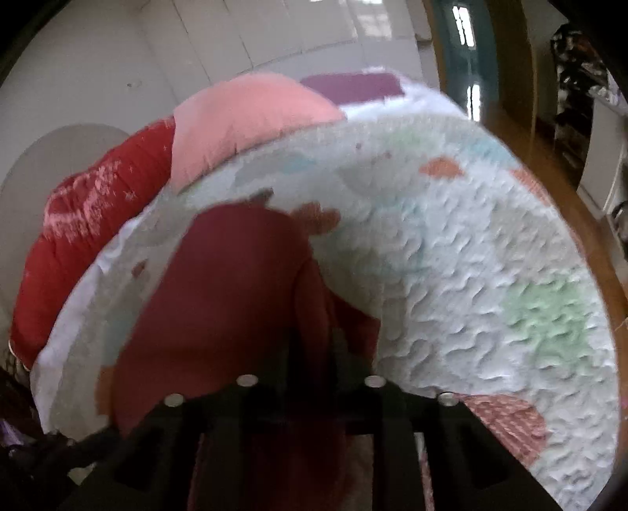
the bedspread at pixel (470, 255) / point (219, 78) distance (meters) ... 2.163
point (148, 190) / point (365, 192) distance (meters) ... 0.568
point (130, 345) / point (488, 280) distance (meters) ... 0.291
point (233, 286) / point (404, 255) distance (meters) ... 0.136
point (365, 192) vs the bedspread at pixel (470, 255) farther ... point (365, 192)
farther-by point (148, 190) vs point (488, 280) (meters) ... 0.363
estimated depth of point (219, 78) (meters) ... 1.394
